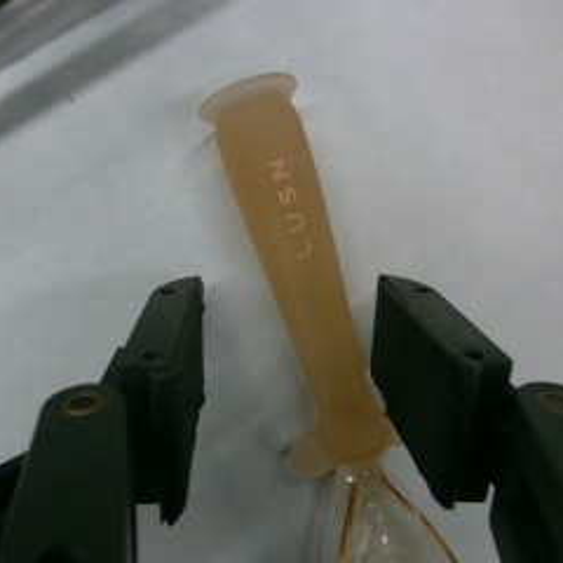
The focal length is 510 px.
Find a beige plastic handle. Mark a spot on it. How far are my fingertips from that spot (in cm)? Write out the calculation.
Where the fingertips would meet: pixel (291, 316), depth: about 11.4 cm
Beige plastic handle: pixel (249, 111), depth: about 10.1 cm
Ahead = object depth - fingertip depth = 10.1 - 11.4 = -1.3 cm
Right of the fingertips: about -0.9 cm
Down from the fingertips: about -4.1 cm
Total distance = sqrt(ahead^2 + right^2 + down^2) = sqrt((-1.3)^2 + (-0.9)^2 + (-4.1)^2) = 4.4 cm
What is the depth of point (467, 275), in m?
0.12
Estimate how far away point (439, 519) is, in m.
0.11
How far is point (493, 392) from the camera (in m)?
0.07
